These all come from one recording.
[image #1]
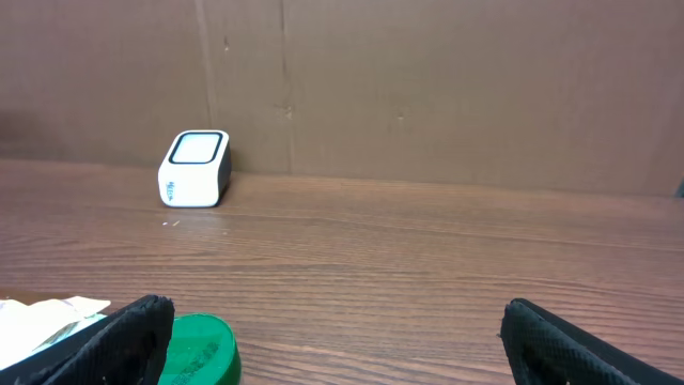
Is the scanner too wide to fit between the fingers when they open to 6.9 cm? Yes.
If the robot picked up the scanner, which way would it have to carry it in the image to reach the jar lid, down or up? Down.
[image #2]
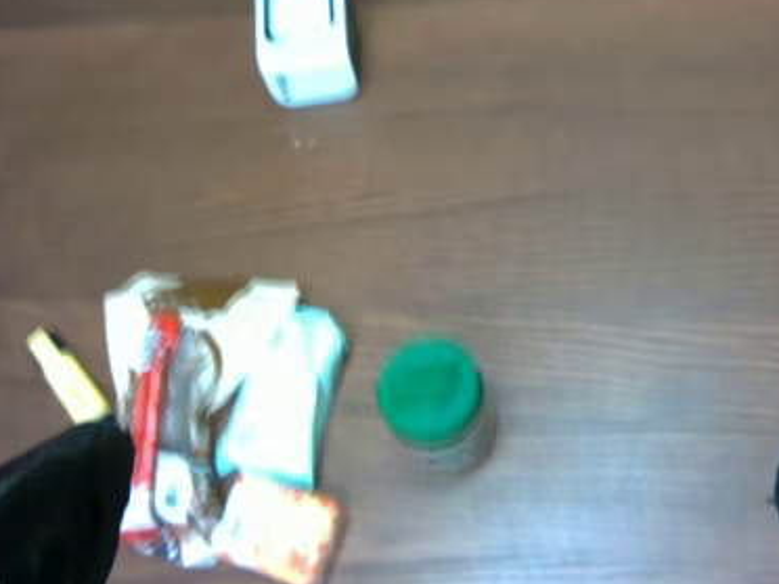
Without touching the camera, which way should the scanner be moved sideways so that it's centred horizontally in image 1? Right.
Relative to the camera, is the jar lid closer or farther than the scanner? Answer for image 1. Closer.
